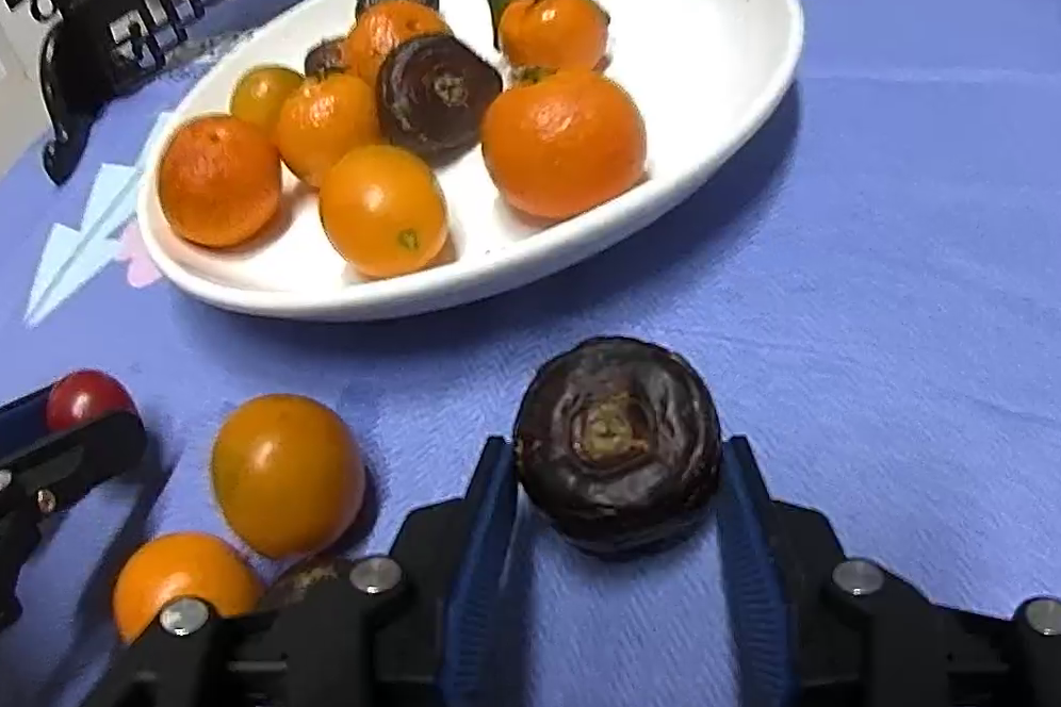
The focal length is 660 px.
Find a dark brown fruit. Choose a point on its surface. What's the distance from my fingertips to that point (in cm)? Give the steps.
Where the fingertips would meet: pixel (619, 464), depth ≈ 12.9 cm
Dark brown fruit: pixel (616, 433), depth ≈ 11.7 cm
Ahead = object depth - fingertip depth = 11.7 - 12.9 = -1.2 cm
Right of the fingertips ≈ -0.1 cm
Down from the fingertips ≈ -0.9 cm
Distance = √(ahead² + right² + down²) = √((-1.2)² + (-0.1)² + (-0.9)²) = 1.5 cm
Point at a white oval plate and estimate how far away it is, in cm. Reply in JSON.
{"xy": [705, 38], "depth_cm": 23.7}
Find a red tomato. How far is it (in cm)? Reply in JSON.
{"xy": [83, 395], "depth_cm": 13.9}
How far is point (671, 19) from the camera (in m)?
0.25
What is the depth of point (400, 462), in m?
0.15
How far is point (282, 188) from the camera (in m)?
0.22
